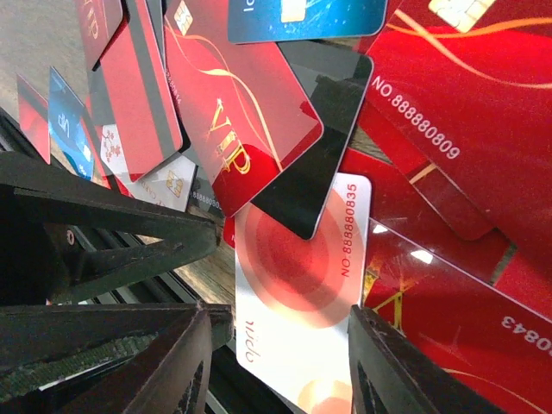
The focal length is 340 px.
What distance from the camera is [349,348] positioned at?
94mm

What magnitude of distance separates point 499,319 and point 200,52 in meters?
0.12

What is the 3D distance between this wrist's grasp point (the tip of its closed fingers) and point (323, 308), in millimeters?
17

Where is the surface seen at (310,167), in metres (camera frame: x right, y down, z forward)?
(0.011, -0.011, 0.098)

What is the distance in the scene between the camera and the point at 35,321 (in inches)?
3.05

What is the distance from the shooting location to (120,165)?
18.5cm

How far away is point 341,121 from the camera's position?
0.09 m

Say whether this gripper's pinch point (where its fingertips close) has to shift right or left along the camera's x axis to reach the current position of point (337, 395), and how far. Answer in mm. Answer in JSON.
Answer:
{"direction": "right", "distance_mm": 19}

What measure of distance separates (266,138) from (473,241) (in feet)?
0.21

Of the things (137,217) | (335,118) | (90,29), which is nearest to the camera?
(335,118)

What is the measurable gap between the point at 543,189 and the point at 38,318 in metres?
0.11

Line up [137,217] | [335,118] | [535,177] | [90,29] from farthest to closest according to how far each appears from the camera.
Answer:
[90,29]
[137,217]
[335,118]
[535,177]

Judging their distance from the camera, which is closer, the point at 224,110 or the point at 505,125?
the point at 505,125

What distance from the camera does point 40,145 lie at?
29.3 cm

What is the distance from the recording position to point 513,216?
0.221 feet

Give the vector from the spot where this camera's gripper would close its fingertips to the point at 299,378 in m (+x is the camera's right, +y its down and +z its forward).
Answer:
(0.007, 0.026, 0.023)

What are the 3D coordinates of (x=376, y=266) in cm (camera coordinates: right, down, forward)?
(2.7, 1.6, 9.0)

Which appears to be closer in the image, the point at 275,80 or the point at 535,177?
the point at 535,177

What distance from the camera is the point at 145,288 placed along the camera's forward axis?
208 mm

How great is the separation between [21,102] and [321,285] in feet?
1.14

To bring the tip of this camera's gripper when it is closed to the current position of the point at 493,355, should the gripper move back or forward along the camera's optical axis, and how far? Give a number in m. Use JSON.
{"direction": "back", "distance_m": 0.021}

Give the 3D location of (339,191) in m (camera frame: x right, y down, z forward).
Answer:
(0.018, -0.004, 0.094)

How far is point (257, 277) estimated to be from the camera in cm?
12.4

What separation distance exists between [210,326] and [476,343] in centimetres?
6.9

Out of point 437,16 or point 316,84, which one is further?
point 316,84

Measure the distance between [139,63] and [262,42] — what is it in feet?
0.26

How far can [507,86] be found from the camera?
0.212 feet
